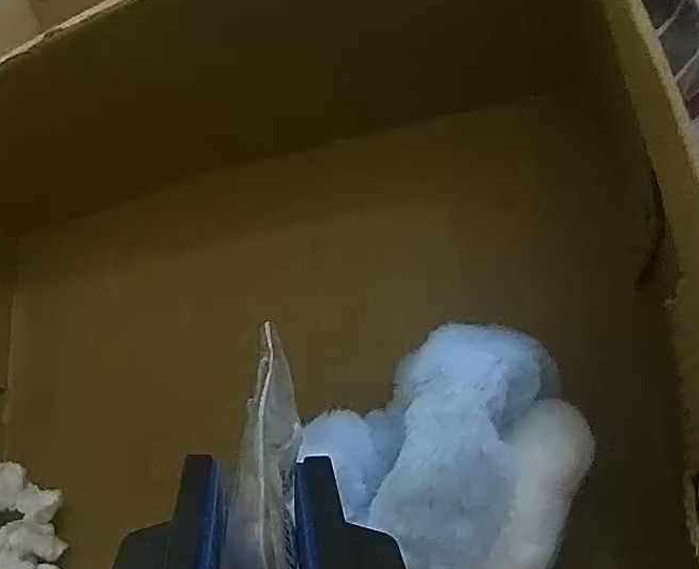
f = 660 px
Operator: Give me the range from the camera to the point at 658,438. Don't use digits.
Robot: Seven inches
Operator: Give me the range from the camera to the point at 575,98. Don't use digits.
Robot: Nine inches
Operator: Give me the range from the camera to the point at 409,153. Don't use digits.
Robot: Ten inches
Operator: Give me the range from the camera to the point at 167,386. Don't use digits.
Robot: Ten inches
